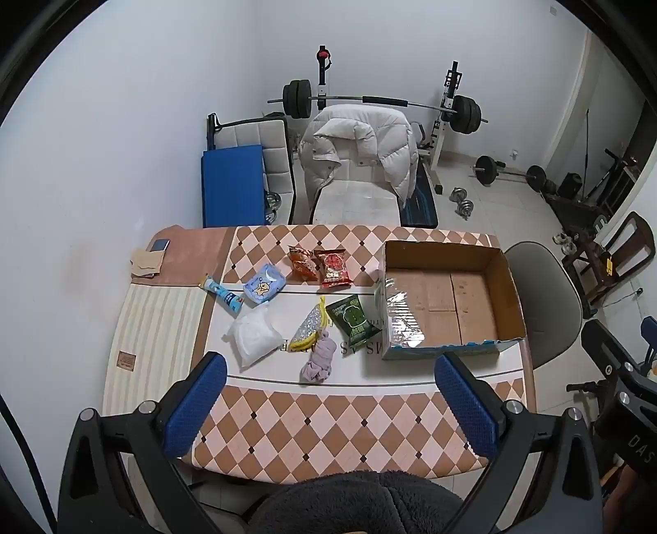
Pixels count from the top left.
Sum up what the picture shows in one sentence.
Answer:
Black grippers with blue pads are positioned at a table holding an open cardboard box and assorted packets and cloths, in a room with weightlifting equipment.
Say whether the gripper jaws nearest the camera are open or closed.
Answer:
The gripper jaws are open.
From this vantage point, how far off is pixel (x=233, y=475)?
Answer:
382 millimeters
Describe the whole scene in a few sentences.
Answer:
A table with a brown and white diamond-patterned covering holds an open cardboard box, several snack packets, a blue tube, a white bag and some cloths. Behind it are chairs, one with a white puffer jacket over its back, and a barbell on a stand in a white-walled room. Black robot grippers with blue pads reach in from the bottom and right of the view.
